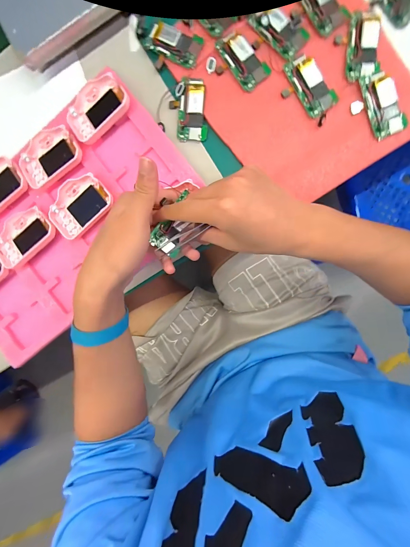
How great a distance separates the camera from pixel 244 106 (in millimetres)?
322

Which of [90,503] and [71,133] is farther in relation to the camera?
[71,133]

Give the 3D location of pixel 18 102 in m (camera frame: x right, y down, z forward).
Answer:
(-0.288, -0.264, 0.393)

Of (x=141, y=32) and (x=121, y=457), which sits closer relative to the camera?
(x=121, y=457)

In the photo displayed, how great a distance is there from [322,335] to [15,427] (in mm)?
1473

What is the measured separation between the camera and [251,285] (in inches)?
18.34

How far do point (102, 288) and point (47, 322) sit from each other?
0.607 ft

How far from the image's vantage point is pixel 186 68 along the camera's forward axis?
1.055 feet

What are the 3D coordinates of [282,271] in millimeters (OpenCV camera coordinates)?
(140, -4, 460)

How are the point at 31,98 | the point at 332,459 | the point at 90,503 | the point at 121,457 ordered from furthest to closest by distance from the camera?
the point at 31,98 → the point at 121,457 → the point at 90,503 → the point at 332,459

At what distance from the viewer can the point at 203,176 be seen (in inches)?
13.18

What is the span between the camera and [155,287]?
536mm

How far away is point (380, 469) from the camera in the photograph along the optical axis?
0.601 feet

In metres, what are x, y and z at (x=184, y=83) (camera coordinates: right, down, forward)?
(-0.026, -0.236, 0.316)

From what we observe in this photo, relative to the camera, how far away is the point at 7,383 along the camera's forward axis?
1097 millimetres

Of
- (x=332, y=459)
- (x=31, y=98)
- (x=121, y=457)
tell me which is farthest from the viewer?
(x=31, y=98)

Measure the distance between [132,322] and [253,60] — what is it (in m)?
0.451

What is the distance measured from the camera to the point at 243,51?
0.996ft

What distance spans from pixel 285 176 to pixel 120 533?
41.2cm

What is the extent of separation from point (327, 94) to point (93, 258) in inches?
12.96

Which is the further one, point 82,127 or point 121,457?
point 82,127

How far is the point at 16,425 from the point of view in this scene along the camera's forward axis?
3.962 feet

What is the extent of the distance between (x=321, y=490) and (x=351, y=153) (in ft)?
1.109
